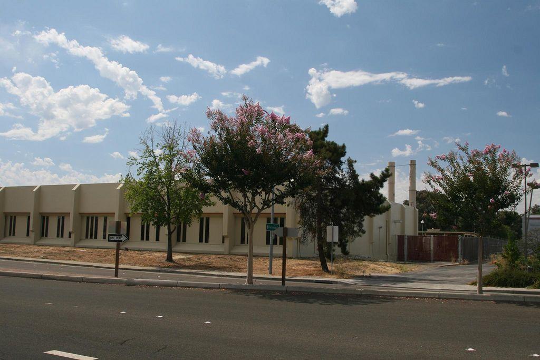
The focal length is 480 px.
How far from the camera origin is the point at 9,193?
46.0 meters

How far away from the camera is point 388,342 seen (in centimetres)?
790

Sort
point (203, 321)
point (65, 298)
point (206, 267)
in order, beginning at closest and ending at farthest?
point (203, 321)
point (65, 298)
point (206, 267)

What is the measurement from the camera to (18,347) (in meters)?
7.18

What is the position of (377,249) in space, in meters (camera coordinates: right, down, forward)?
(9.25, 5.95, 41.34)

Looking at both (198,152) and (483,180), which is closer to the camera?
(483,180)

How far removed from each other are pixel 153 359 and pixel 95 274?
54.5 ft

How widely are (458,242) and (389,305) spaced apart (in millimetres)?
27716

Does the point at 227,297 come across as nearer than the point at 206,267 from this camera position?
Yes

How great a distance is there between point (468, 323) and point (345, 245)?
624 inches

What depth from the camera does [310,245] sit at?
33.5 meters

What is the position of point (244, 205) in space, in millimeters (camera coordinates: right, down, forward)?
(-917, 908, 17203)

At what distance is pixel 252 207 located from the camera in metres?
17.3

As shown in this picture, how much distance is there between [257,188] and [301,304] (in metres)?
5.68

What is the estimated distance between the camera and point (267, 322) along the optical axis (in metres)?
9.55

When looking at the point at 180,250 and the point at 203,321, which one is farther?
the point at 180,250

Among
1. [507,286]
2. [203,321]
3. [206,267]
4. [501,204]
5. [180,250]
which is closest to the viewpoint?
[203,321]

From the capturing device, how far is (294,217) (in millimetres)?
32188

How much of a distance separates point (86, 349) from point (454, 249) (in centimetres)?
3560

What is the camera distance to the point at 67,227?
139ft

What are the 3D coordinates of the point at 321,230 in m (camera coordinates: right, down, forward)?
(2.65, 2.56, 24.47)

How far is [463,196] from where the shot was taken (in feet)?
49.4

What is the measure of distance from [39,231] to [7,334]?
39.6 m
